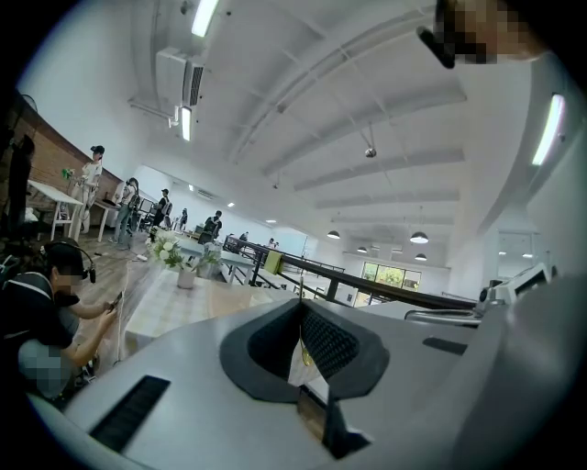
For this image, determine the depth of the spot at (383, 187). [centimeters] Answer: approx. 313.9 centimeters
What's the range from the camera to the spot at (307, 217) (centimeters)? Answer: approx. 511.0 centimeters
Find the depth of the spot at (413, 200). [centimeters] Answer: approx. 292.2 centimeters
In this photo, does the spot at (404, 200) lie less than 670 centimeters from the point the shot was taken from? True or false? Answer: true
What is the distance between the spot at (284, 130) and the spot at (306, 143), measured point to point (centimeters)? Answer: approx. 54.2 centimeters
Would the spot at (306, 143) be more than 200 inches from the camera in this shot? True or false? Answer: false
